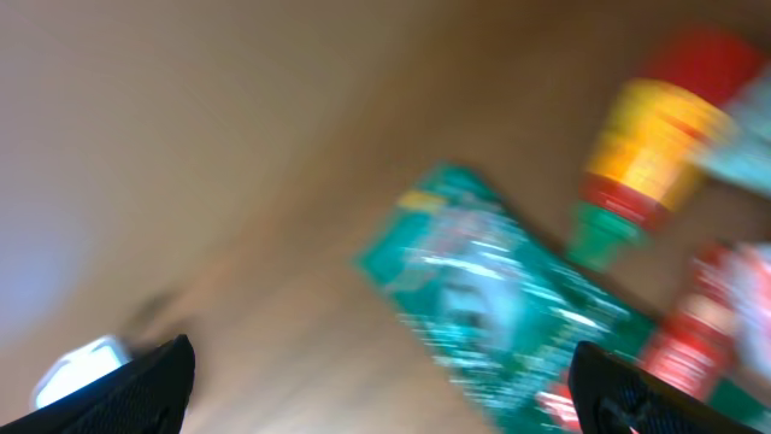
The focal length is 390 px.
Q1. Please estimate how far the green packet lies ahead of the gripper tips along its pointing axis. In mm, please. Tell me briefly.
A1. Roughly 181 mm ahead of the tips.

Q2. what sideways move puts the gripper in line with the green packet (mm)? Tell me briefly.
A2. About 92 mm to the right, I think.

